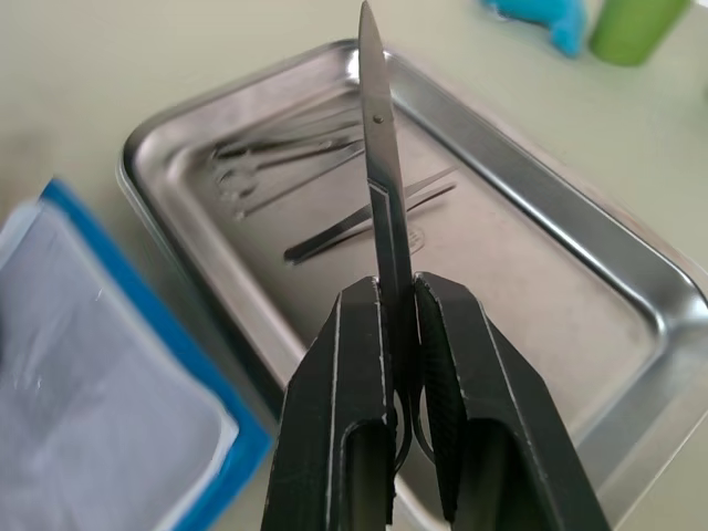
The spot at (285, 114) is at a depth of 32.1 centimeters.
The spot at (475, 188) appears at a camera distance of 28.2 centimeters.
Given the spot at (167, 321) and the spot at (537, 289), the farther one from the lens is the spot at (537, 289).
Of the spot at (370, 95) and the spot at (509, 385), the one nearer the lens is the spot at (509, 385).
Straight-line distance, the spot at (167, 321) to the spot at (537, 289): 19.2 centimeters.
